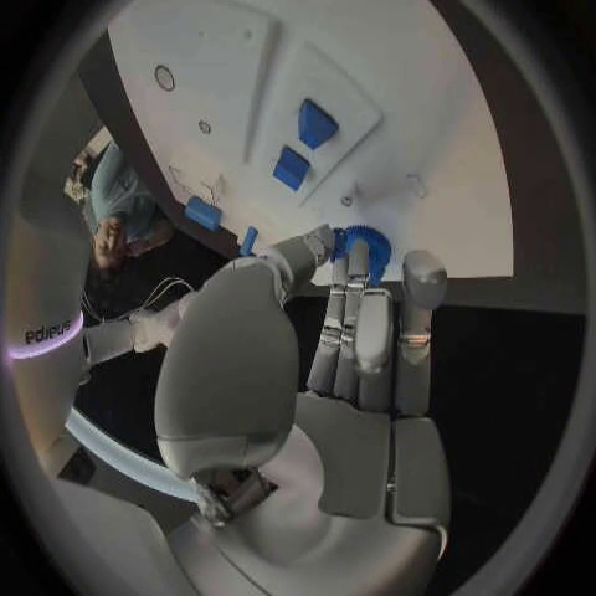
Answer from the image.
Question: Out of pixel (385,220) and pixel (388,153), which is closer in? Return JSON.
Answer: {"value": "pixel (388,153)"}

Question: What is the depth value of pixel (211,195) (inches)? A rough figure will do. Return JSON.
Answer: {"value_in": 7}

Question: pixel (379,212) further from lens than pixel (149,328)
Return JSON.
Answer: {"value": false}

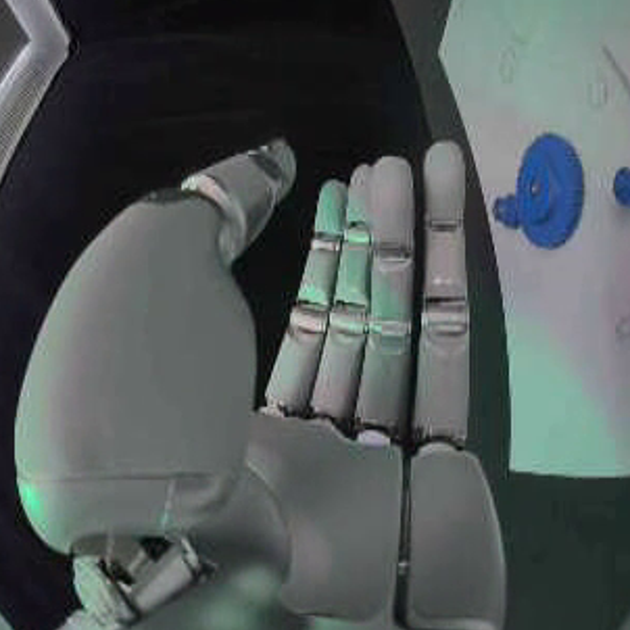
Question: What is the depth value of pixel (51,46) (inches)? A rough figure will do. Return JSON.
Answer: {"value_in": 26}

Question: pixel (78,42) further from lens than pixel (11,103)
Return JSON.
Answer: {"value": true}

